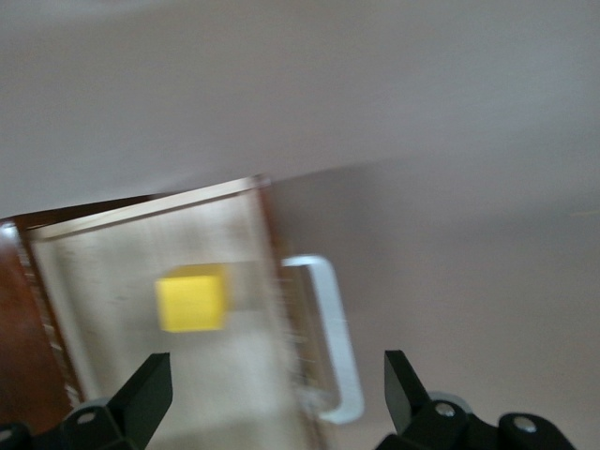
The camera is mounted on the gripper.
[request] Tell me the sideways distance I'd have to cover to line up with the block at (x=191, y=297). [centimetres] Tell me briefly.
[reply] It comes to 7.8 cm to the left.
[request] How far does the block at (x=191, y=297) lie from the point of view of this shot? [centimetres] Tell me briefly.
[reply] I'd say 29.4 cm.
